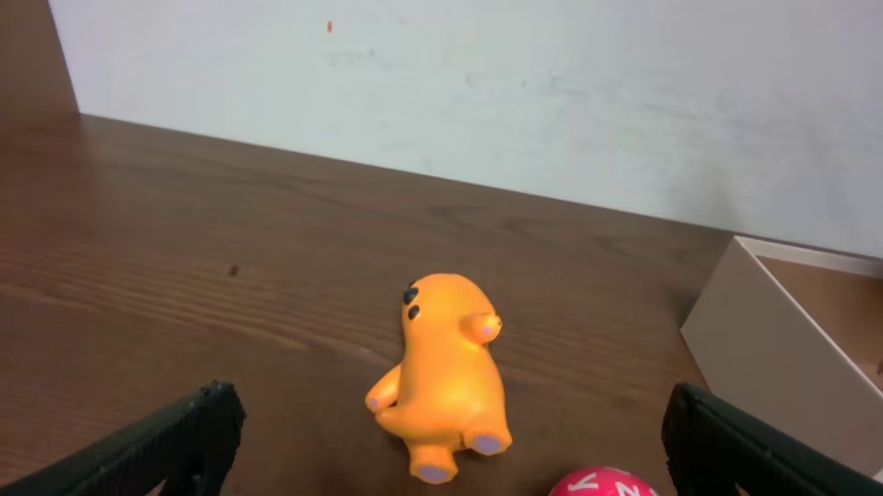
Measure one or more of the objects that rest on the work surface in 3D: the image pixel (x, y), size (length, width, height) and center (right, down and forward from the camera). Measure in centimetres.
- orange toy figure: [444, 396]; [11.3, 7.1, 7.6]; [-0.6, 7.3, 27.2] cm

